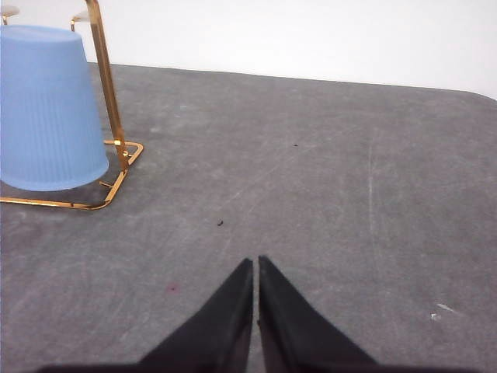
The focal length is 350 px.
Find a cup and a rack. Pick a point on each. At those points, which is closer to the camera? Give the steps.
Cup: pixel (49, 109), depth ≈ 24.8 cm
Rack: pixel (109, 93), depth ≈ 30.4 cm
Compare the depths: 24.8 < 30.4
Closer: cup
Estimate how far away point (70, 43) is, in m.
0.24
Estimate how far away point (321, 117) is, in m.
0.53
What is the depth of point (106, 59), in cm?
28.4
